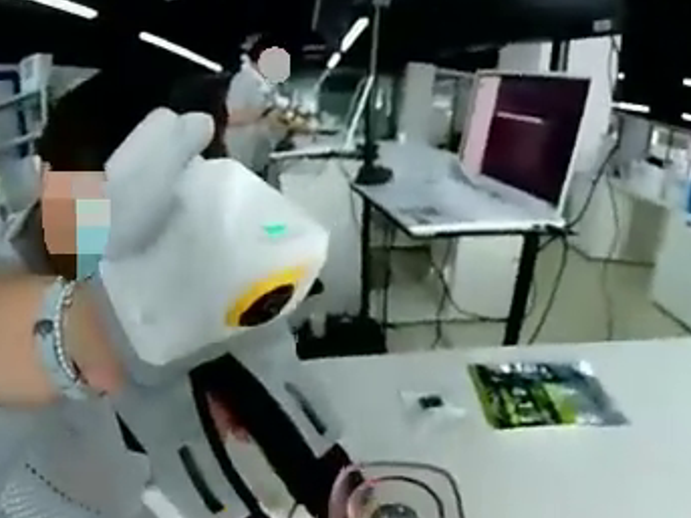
Looking at this photo, what's the depth of the surface at (478, 95)? A rough figure will do.

around 0.8 metres

Give the depth of the surface at (504, 269) relative to the camera. A rough figure will do.

around 2.0 metres

Checking: how far is the surface at (647, 315) from the surface at (504, 269)? A rough figure will do.

around 1.3 metres

How far does the camera sit from the surface at (573, 202)? A rough figure will do.

around 0.6 metres

